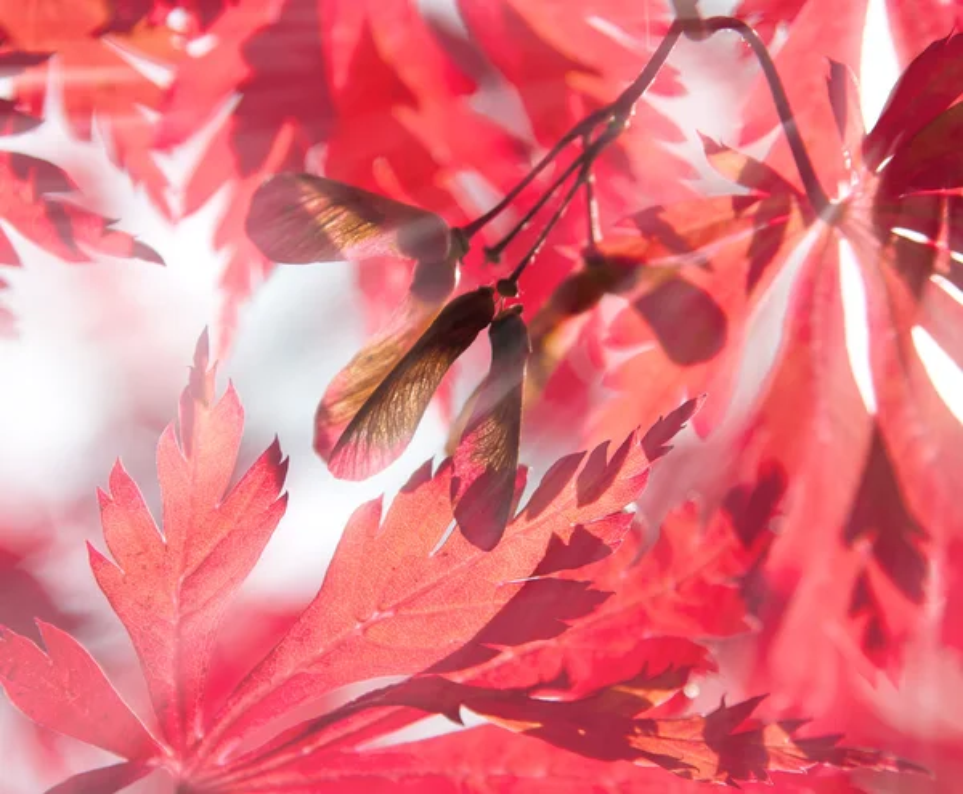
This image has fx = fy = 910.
1. I'd like the distance from the camera to the maple seed at <493, 438>. Report lengths in cm. Answer in JSON.
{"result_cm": 9.1}
2. What's your best estimate of how long the maple seed at <493, 438> is? Report lengths in cm. Answer in JSON.
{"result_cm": 2.4}
